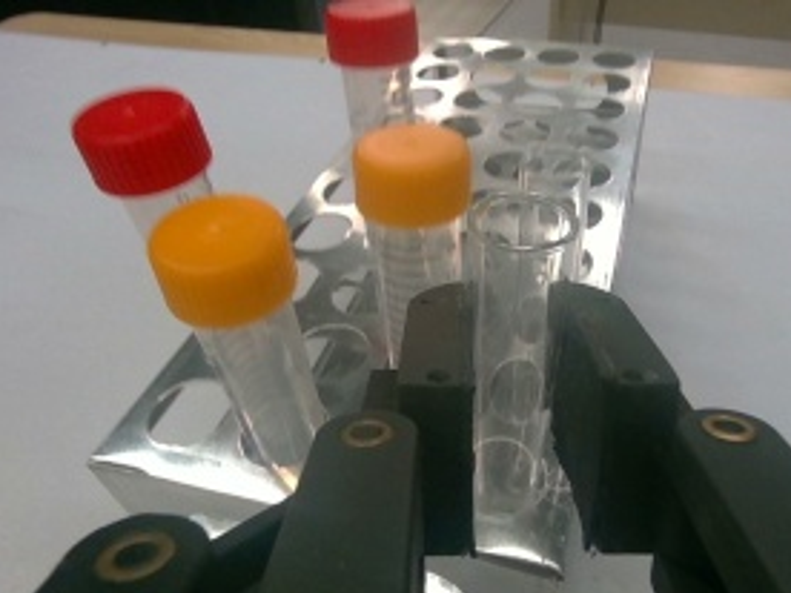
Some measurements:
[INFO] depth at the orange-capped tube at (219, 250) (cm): 9.1
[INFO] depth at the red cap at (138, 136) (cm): 10.4
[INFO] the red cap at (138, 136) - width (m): 0.020
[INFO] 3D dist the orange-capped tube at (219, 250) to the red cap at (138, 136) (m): 0.031
